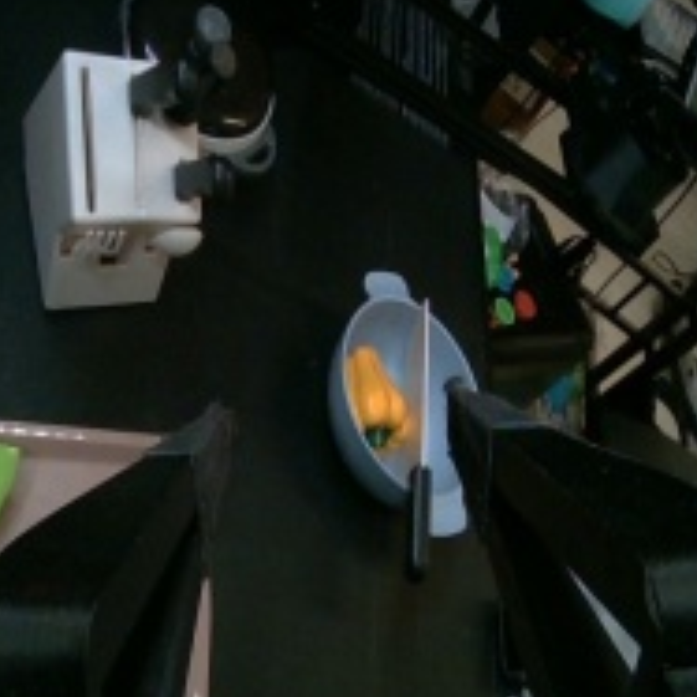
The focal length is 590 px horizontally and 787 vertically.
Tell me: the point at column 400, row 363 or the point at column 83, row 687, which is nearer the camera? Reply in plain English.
It's the point at column 83, row 687.
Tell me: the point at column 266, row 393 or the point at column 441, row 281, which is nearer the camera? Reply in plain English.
It's the point at column 266, row 393.
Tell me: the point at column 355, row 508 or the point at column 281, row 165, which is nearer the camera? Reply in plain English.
It's the point at column 355, row 508.
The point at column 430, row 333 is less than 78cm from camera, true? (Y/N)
Y.
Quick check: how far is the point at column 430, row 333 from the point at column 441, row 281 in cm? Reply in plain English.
I'd say 10.8cm.
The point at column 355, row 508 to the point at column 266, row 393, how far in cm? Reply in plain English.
Just about 8.8cm.
